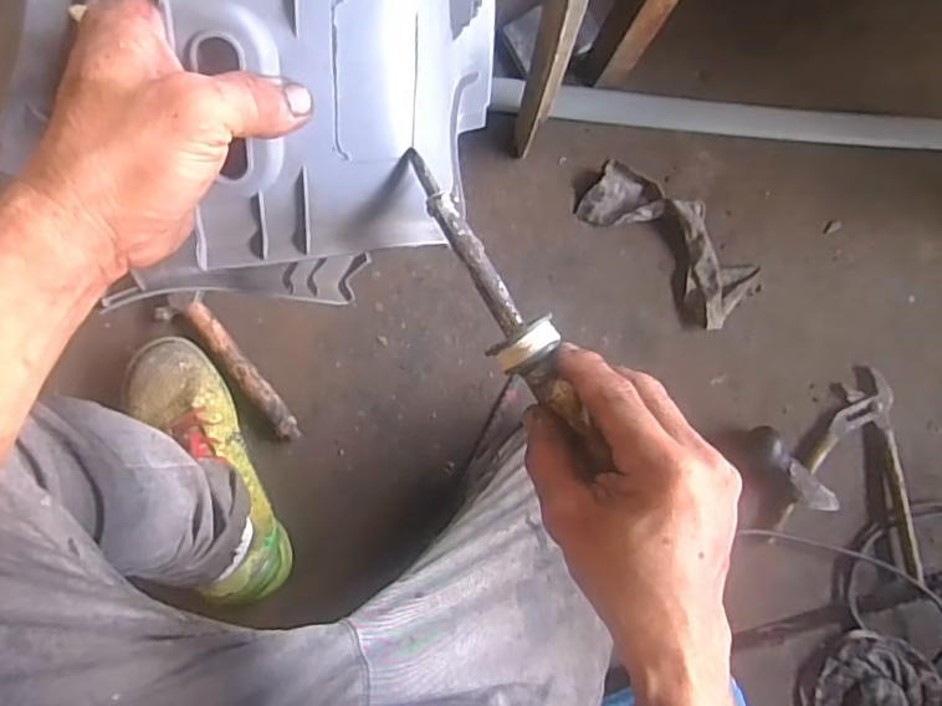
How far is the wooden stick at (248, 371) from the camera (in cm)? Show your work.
Edges: (186, 304), (296, 438)
Physical span ~ 18.2 cm
Apparent span = sqrt((296 - 186)**2 + (438 - 304)**2) = 173 px
Focal length ~ 700 px
Distance from the camera = focal length * physical span / apparent span = 700 * 18.2 / 173 = 73.6 cm
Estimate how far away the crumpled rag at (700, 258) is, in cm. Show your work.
Edges: (599, 171), (738, 304)
Physical span ~ 21.9 cm
Apparent span = sqrt((738 - 599)**2 + (304 - 171)**2) = 192 px
Distance from the camera = focal length * physical span / apparent span = 700 * 21.9 / 192 = 79.8 cm
